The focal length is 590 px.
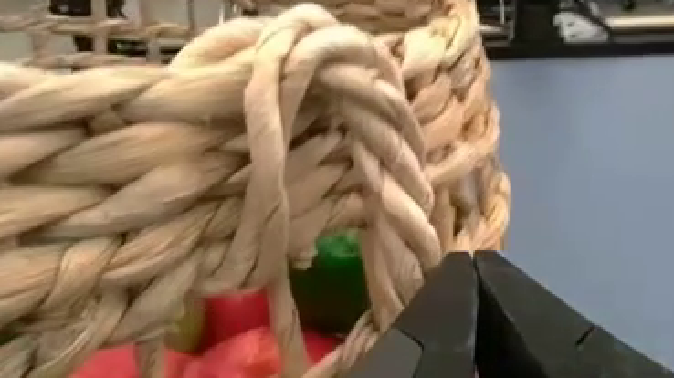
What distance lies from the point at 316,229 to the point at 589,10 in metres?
0.700

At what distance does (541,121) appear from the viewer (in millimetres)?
520

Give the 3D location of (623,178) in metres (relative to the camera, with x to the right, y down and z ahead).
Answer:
(0.213, -0.008, 0.414)

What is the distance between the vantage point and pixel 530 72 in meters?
0.643

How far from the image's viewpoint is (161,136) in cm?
10.6

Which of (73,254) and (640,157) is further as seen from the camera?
(640,157)

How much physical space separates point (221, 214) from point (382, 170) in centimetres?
3.2

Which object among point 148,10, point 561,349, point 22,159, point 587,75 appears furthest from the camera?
point 587,75

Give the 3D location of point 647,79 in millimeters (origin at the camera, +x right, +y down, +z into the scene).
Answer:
(324, -114, 576)

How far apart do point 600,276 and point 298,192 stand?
0.869 feet

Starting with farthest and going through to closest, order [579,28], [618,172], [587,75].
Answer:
[579,28] → [587,75] → [618,172]

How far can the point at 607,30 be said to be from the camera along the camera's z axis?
67.1cm

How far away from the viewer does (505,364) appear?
7.8 cm

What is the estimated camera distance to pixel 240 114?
0.355 ft

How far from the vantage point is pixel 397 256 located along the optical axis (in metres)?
0.118

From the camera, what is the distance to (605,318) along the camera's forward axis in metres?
0.295

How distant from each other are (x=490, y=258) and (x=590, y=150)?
405 mm

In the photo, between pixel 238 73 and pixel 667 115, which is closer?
pixel 238 73

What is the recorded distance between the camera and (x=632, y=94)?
1.797ft

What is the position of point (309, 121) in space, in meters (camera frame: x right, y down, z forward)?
(-0.005, -0.013, 0.114)

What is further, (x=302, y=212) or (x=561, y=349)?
(x=302, y=212)

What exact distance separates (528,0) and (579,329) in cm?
67.0
